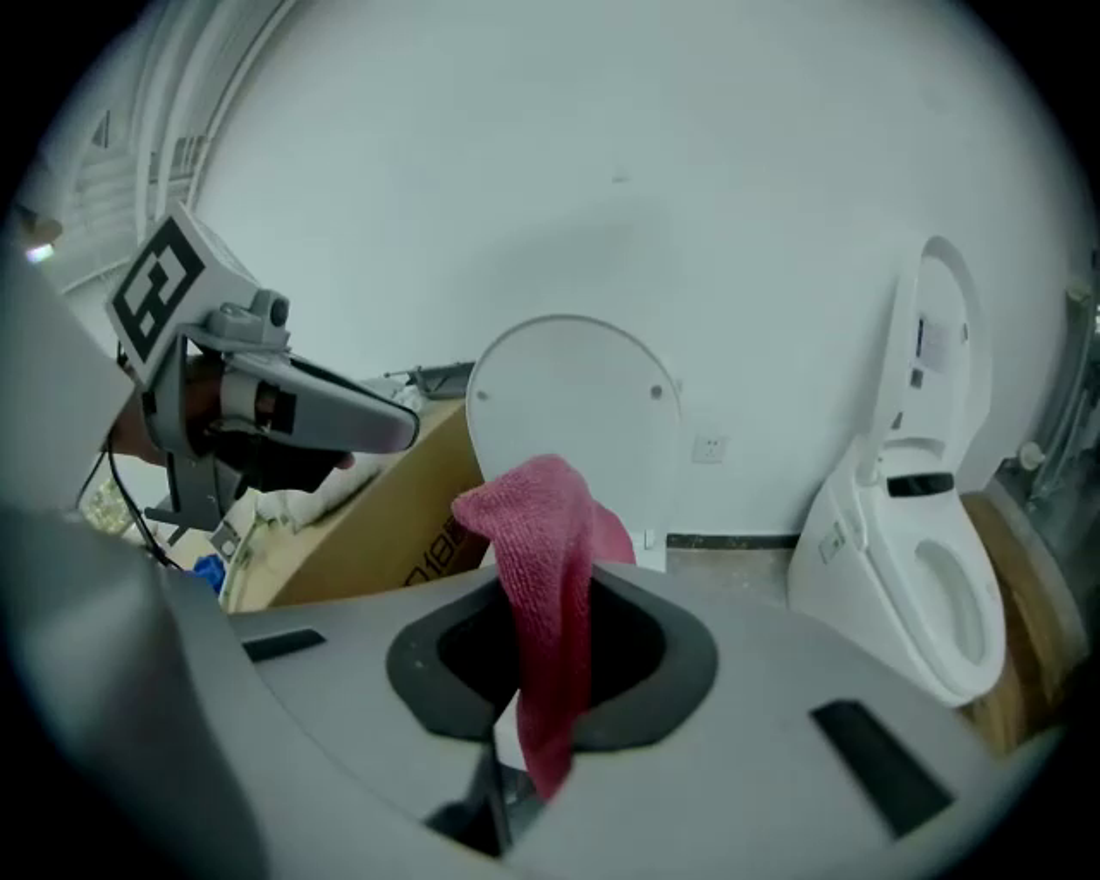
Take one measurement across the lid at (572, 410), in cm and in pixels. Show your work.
Physical size ≈ 34.4 cm
Edge pixels: (472, 375), (676, 447)
Size in pixels = √((676 - 472)² + (447 - 375)²) = 216 px
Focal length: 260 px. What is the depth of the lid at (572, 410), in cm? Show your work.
Depth = focal length · physical size / size in pixels = 260 · 34.4 / 216 = 41.4 cm
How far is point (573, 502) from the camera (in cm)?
9.0
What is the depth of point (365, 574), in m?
0.34
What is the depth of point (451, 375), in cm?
67.1
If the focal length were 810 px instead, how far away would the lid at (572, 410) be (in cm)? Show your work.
Depth = focal length · physical size / size in pixels = 810 · 34.4 / 216 = 129.0 cm
